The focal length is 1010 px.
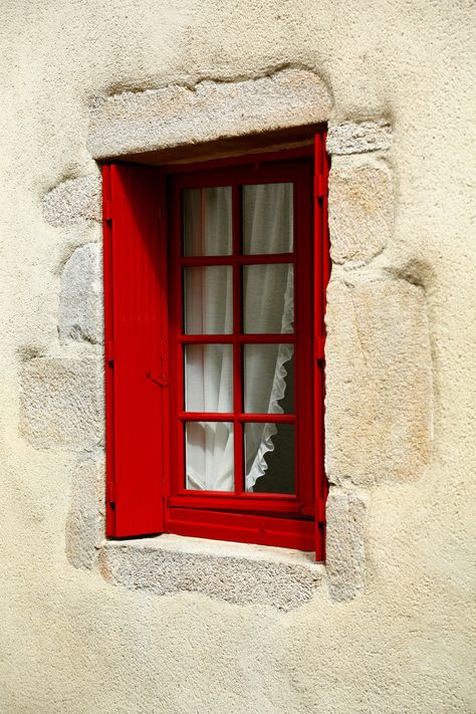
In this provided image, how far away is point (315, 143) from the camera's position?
324cm

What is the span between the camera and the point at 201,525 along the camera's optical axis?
375 centimetres

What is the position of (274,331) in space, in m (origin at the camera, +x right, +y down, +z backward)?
(0.13, -0.09, -3.67)

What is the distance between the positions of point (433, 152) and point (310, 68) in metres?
0.53

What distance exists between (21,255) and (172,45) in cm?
99

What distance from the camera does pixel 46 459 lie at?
3.87 meters

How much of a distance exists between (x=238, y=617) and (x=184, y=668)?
29cm

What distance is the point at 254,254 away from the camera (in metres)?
3.69

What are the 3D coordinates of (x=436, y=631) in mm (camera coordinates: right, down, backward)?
(587, 812, -3002)

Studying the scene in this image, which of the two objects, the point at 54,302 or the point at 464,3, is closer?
the point at 464,3

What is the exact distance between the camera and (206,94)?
11.4 ft

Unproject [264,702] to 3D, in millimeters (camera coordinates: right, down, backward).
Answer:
(88, 1136, -3334)

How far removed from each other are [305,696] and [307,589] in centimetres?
34

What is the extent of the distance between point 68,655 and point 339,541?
1.25m

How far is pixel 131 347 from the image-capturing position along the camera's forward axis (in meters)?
3.75

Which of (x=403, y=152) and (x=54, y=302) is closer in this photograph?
(x=403, y=152)

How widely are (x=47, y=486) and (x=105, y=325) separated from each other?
66 centimetres

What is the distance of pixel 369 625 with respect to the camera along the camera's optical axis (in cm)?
313

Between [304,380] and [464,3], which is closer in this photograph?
[464,3]

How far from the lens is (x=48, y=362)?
386cm

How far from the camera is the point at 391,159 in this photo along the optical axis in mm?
3086
